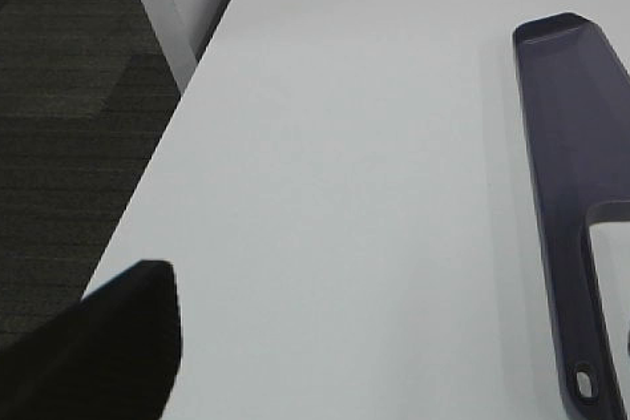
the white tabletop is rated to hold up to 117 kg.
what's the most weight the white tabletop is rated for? it's rated for up to 117 kg.
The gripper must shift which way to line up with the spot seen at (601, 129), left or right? Right.
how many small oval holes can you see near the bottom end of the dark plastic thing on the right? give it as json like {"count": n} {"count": 1}
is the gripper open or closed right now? can't really tell, since there isn't a clear view of both fingers.
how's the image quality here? a bit soft and grainy
